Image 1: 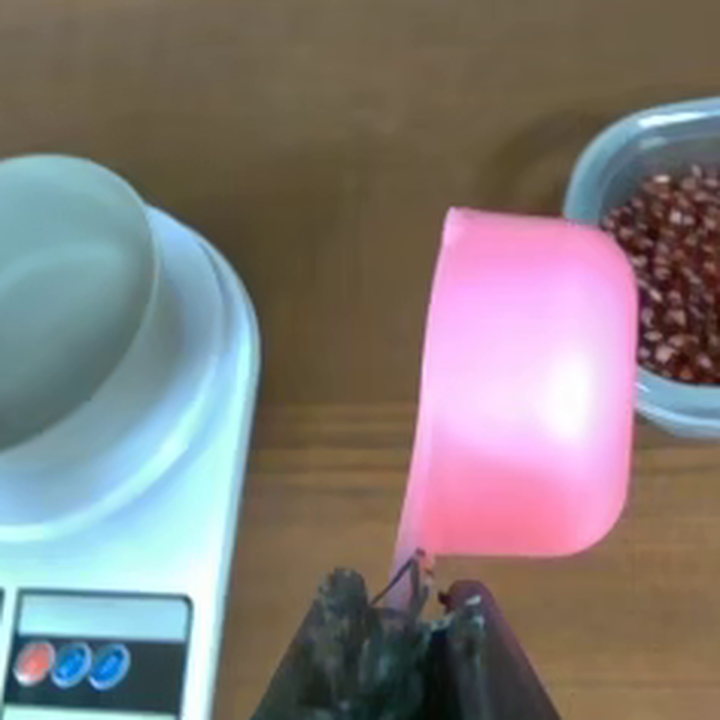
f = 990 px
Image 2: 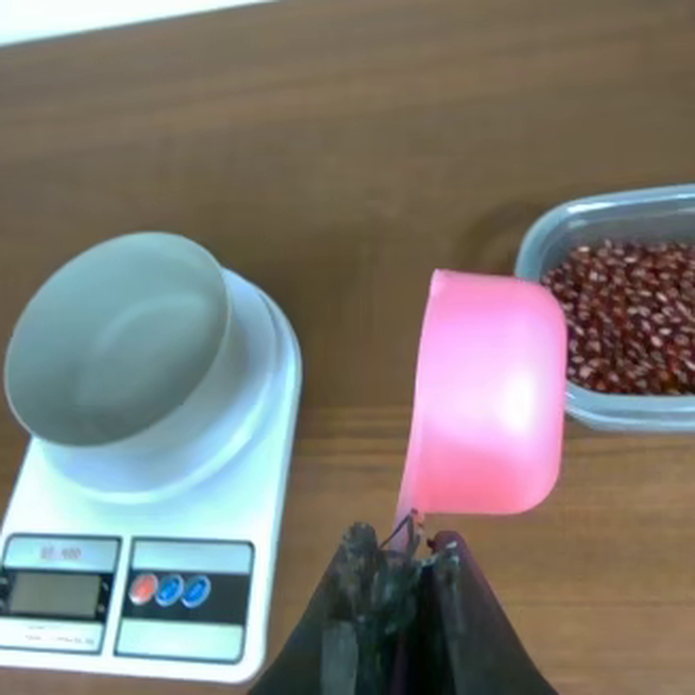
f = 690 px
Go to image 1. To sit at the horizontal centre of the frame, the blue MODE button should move right.
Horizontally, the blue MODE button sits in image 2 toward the left.
